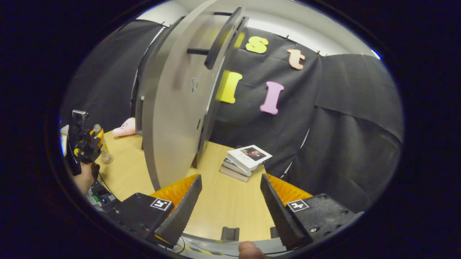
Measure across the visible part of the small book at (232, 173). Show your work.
Actual size ~ 16.8 cm
Opposite edges: (220, 168), (248, 180)
Apparent size = sqrt((248 - 220)**2 + (180 - 168)**2) = 30 px
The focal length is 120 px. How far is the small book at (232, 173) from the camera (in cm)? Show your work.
Depth = focal length * actual size / apparent size = 120 * 16.8 / 30 = 67.2 cm
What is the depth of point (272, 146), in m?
1.033
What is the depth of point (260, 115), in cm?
92.0
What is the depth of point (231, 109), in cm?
90.8
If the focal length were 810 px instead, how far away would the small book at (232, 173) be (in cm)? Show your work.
Depth = focal length * actual size / apparent size = 810 * 16.8 / 30 = 453.6 cm
